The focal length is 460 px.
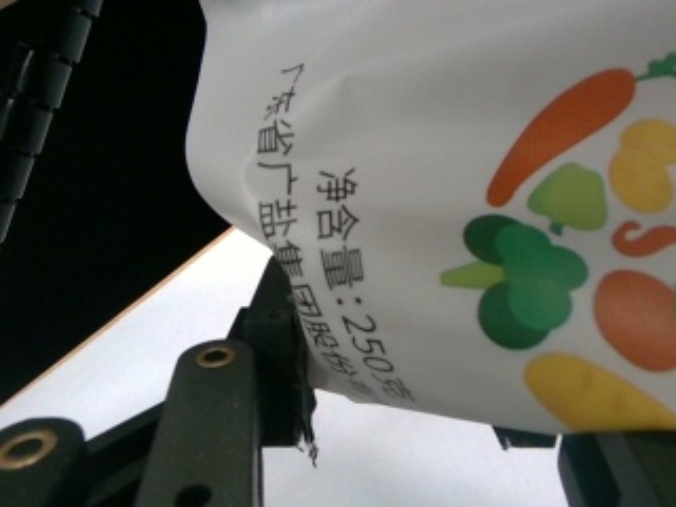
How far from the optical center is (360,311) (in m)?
0.07

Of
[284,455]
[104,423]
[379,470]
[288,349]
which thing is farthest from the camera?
[104,423]

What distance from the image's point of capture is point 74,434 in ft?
0.21

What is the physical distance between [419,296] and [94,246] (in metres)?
0.61

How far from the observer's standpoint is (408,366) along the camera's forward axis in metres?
0.07

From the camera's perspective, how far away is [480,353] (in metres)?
0.06

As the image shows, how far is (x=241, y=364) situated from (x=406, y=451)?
161 mm

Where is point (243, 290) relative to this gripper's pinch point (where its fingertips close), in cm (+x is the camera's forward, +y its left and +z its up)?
(27.0, 8.9, -2.4)

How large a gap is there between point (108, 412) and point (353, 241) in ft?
1.01

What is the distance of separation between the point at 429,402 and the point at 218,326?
301 mm

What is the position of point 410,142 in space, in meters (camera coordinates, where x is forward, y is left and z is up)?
(0.064, -0.010, 0.015)

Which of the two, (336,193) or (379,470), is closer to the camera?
(336,193)

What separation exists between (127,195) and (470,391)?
610 mm

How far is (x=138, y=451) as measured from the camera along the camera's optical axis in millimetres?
70

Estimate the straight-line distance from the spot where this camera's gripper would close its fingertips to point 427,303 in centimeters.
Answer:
4.7

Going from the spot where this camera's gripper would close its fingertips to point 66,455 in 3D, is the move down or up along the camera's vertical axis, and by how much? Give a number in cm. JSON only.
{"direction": "down", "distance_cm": 2.0}

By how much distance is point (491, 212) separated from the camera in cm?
6.0

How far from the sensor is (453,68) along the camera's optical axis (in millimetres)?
60

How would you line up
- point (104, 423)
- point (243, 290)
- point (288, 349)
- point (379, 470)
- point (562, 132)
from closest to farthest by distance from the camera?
point (562, 132) < point (288, 349) < point (379, 470) < point (104, 423) < point (243, 290)

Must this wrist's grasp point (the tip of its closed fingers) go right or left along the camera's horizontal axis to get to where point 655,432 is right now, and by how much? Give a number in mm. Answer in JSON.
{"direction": "right", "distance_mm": 29}

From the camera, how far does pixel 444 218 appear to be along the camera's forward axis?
62 millimetres

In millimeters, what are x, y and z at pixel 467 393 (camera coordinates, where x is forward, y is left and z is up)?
(67, -19, -21)

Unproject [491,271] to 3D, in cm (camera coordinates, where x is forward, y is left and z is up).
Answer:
(6.1, -2.1, -0.2)

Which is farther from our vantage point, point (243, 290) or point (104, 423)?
point (243, 290)

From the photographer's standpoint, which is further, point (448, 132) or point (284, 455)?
point (284, 455)

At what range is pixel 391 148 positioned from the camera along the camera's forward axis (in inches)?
2.55
